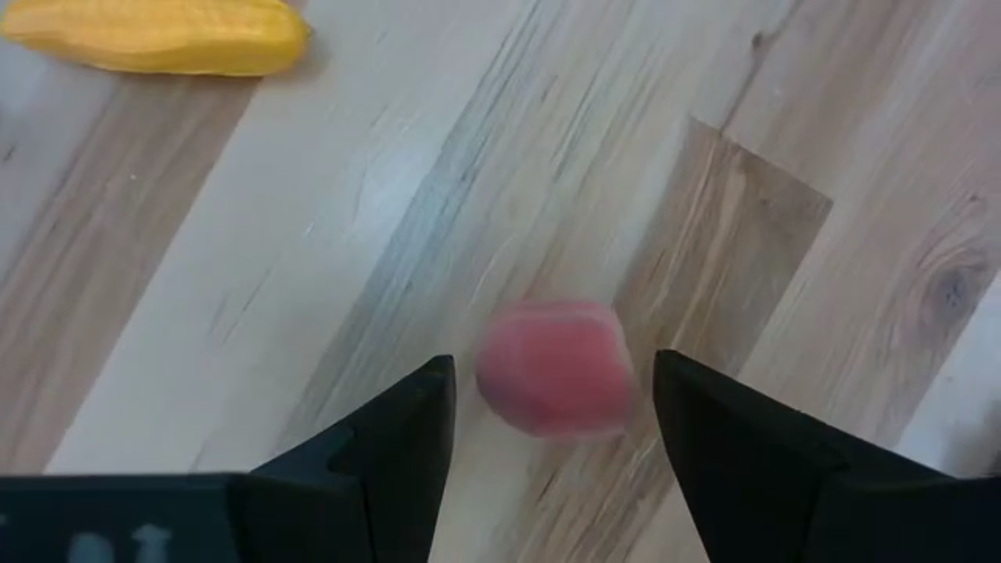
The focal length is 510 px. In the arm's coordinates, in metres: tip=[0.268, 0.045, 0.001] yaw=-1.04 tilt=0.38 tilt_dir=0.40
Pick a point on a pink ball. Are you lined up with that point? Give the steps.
Pink ball: pixel (554, 366)
Going straight down, the gripper lands at: (552, 375)
Error right in the picture ≈ -0.002 m
Error up in the picture ≈ 0.003 m
Picture right, in the arm's axes = (cos(yaw), sin(yaw)) = (cos(-1.04), sin(-1.04)) = (0.506, -0.862)
Picture up, in the arm's axes = (-sin(yaw), cos(yaw)) = (0.862, 0.506)
Move = error right * picture right + error up * picture up = -0.002 * (0.506, -0.862) + 0.003 * (0.862, 0.506) = (0.002, 0.003) m
Target = tip + move = (0.268, 0.045) + (0.002, 0.003) = (0.270, 0.048) m
Distance to move = sqrt(0.002^2 + 0.003^2) = 0.004 m
Lined up (within 0.02 m)? 0.004 < 0.02, so yes
